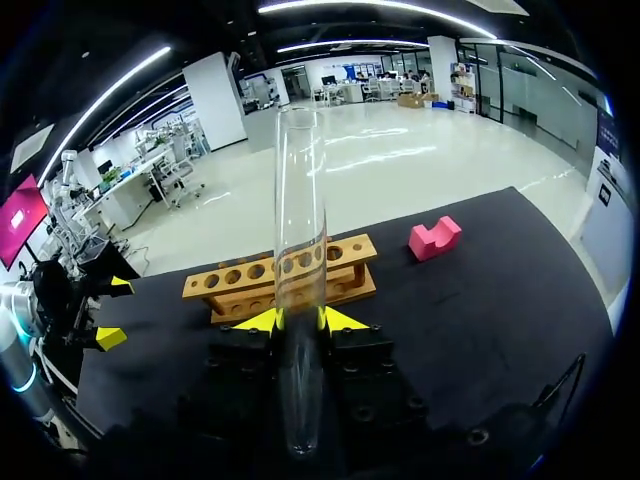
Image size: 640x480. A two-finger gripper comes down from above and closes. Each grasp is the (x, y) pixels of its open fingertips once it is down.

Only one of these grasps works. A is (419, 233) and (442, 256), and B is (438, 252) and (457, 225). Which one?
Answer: A

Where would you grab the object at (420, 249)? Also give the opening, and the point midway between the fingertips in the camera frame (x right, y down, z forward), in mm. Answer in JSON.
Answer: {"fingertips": [[430, 225], [454, 254]], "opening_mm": 76, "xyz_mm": [224, 11, 299]}

